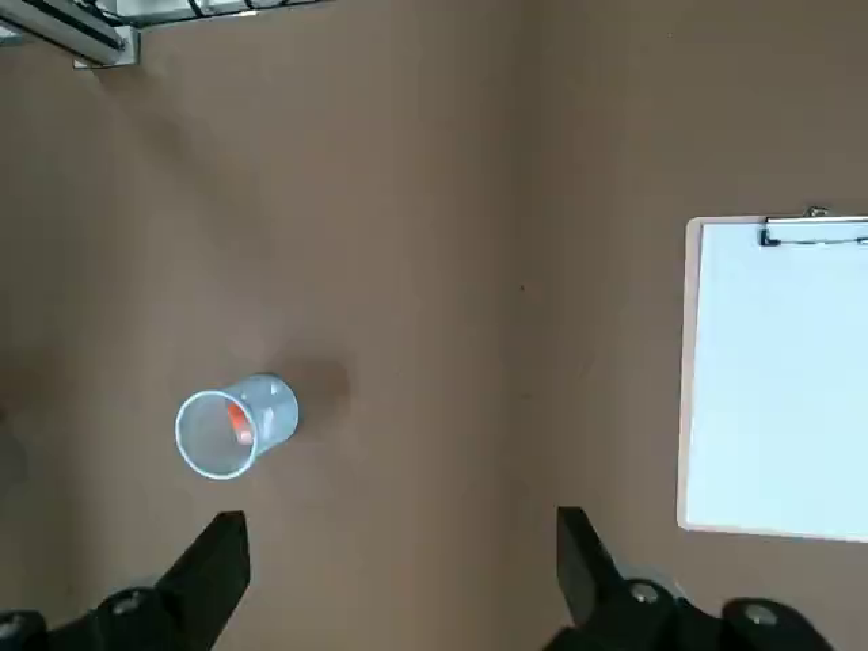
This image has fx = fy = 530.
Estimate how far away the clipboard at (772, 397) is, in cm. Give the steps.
Real size ≈ 31.0 cm
Opposite edges: (772, 217), (772, 536)
Size in the image = 536 - 217 = 319 px
Depth = focal length × real size / size in the image = 530 × 31.0 / 319 = 51.5 cm
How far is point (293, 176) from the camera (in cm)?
57.1
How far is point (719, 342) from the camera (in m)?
0.505
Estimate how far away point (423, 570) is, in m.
0.585
